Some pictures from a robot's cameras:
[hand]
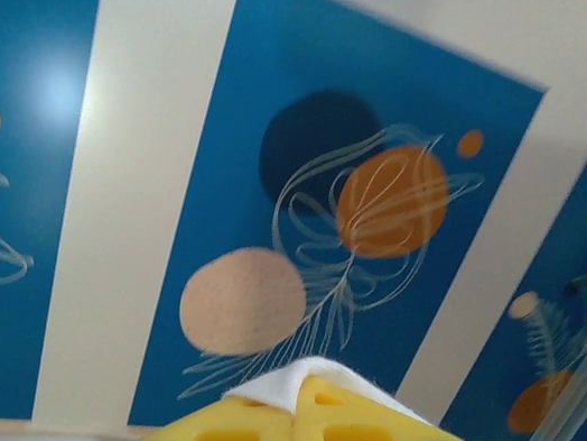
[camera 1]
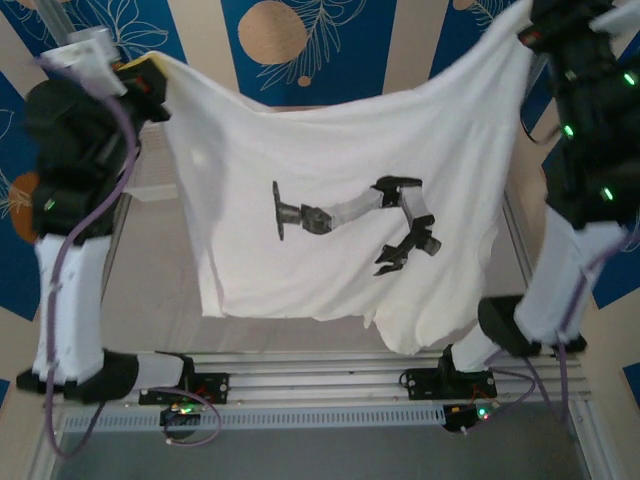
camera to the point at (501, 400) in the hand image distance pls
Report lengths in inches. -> 31.8
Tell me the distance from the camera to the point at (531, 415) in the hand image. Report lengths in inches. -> 33.5
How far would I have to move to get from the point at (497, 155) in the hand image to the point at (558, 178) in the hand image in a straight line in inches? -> 4.7
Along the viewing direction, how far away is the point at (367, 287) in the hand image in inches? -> 24.8
